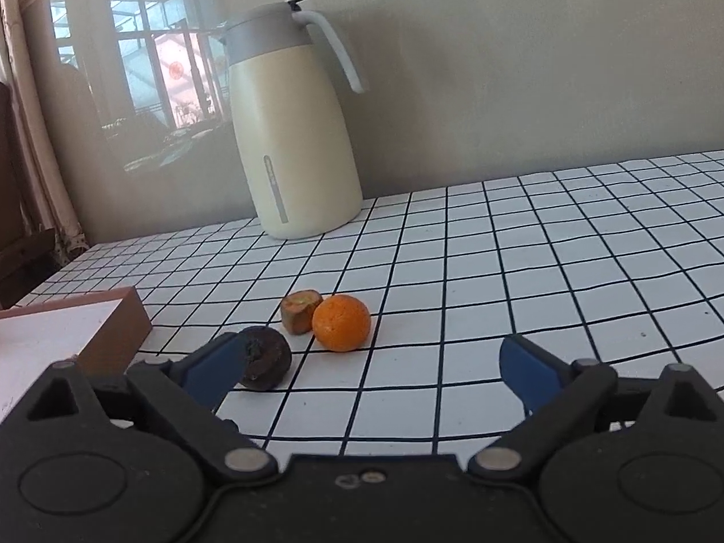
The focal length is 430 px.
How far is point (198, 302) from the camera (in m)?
0.400
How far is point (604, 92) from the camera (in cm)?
49.0
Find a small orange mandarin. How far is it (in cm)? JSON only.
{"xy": [341, 322], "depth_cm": 26.9}
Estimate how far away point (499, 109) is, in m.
0.529
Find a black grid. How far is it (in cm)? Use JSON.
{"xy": [707, 260], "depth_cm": 26.0}
